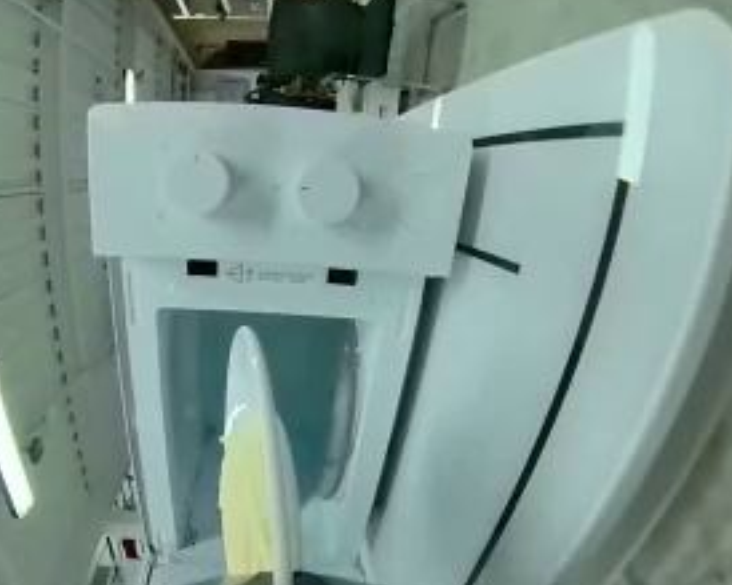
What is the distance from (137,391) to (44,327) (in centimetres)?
359.1

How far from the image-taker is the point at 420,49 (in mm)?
2496

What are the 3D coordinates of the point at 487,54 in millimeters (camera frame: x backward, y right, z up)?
(-1784, 567, 1078)

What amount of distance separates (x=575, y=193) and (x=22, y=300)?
11.669 feet

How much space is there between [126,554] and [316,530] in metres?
3.998

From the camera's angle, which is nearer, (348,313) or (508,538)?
(508,538)

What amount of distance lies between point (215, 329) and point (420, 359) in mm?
322

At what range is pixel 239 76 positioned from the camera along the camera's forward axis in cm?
437.2

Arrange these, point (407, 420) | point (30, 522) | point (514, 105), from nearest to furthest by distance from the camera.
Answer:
point (514, 105) → point (407, 420) → point (30, 522)

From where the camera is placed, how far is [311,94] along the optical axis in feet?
11.827

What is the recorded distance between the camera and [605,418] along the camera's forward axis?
167 millimetres

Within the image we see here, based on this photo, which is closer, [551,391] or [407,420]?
[551,391]

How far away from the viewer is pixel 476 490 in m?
0.248

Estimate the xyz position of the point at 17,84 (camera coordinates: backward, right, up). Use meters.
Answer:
(-2.225, -2.409, 1.695)

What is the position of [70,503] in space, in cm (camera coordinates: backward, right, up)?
(-291.3, -287.6, -199.9)

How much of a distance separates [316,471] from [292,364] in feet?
0.543

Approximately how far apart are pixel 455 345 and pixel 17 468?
9.456 feet

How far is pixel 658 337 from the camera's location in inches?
5.85

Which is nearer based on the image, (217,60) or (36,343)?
(36,343)

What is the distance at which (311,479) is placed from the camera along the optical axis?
19.80 inches

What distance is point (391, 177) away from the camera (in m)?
0.256

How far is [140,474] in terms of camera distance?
0.996 feet

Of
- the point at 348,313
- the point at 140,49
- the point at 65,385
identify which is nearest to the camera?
the point at 348,313
